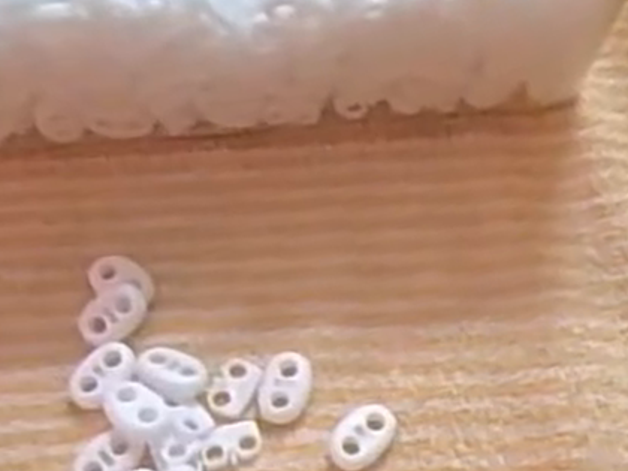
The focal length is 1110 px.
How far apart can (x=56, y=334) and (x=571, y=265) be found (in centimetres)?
16.8

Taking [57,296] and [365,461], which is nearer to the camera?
[365,461]

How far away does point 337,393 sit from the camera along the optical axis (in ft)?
1.131

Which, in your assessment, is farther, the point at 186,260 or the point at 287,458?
the point at 186,260

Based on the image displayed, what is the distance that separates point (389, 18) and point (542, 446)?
0.134m

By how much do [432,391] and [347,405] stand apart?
0.088 feet

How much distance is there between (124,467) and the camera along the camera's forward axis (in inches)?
13.04

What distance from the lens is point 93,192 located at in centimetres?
39.0

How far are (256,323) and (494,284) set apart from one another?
0.256 feet

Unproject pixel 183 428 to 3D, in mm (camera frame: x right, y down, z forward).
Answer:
(-39, 57, 335)

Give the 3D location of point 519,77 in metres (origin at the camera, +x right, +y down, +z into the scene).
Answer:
(0.068, -0.052, 0.364)

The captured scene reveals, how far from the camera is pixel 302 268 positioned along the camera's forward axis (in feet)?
1.214

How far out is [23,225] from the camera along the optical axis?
0.384 m

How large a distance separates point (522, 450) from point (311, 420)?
64 millimetres

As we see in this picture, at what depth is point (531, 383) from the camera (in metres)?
0.342

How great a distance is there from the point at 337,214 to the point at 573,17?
104 mm

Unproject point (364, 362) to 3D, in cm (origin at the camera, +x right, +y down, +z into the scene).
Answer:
(1.6, 4.0, 34.9)

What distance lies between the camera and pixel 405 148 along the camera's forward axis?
0.389 m

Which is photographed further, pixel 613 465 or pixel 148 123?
pixel 148 123

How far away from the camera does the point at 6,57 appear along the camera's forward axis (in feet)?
1.091

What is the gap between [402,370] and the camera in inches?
13.67
